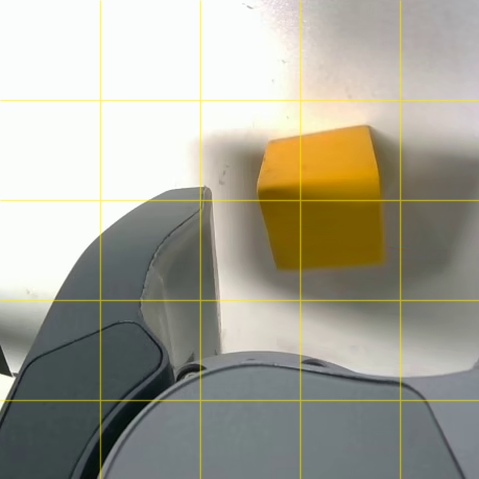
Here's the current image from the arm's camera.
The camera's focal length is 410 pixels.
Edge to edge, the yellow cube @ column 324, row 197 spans 40 mm.
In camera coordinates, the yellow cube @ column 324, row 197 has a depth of 138 mm.
